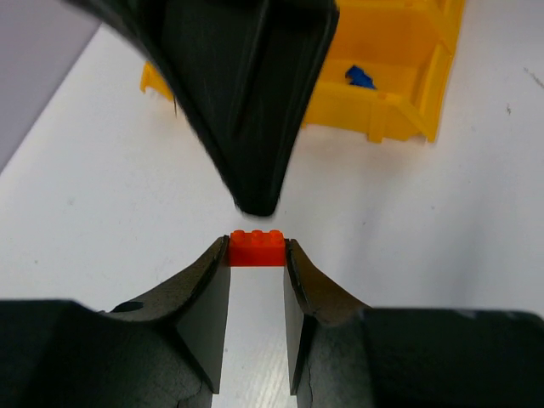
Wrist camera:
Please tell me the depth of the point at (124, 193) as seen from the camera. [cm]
41.4 centimeters
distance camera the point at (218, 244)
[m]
0.134 meters
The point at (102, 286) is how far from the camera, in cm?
37.5 centimeters
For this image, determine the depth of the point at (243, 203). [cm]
13.3 centimeters
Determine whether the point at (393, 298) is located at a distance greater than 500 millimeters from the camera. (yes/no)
no
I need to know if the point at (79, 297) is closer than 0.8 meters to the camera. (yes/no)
yes
